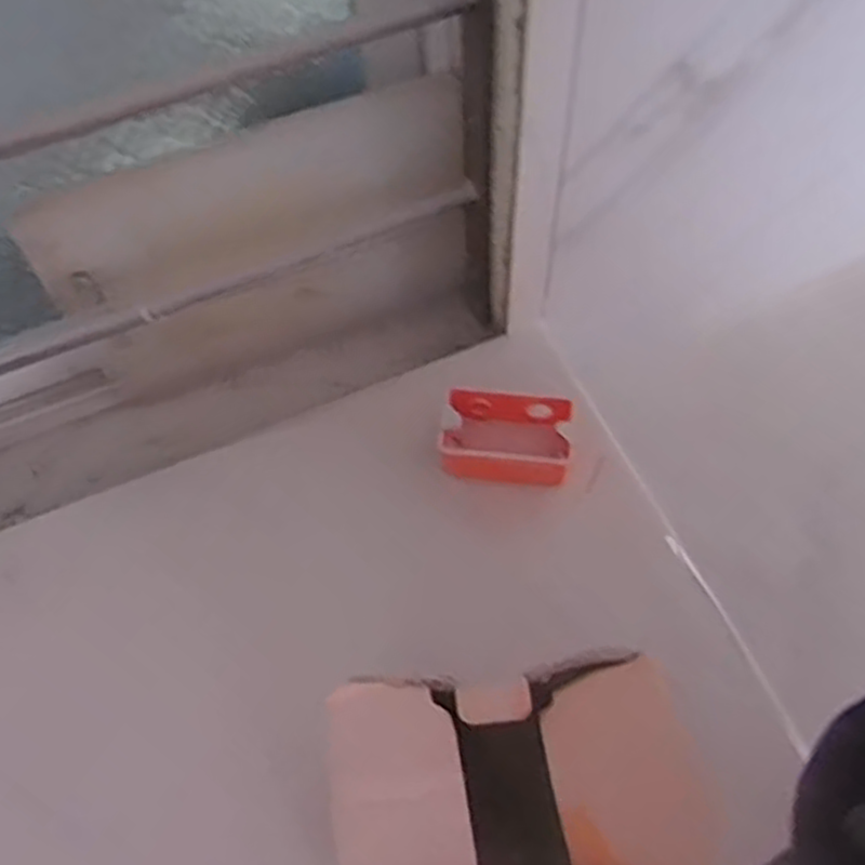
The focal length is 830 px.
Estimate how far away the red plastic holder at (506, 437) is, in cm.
67.0
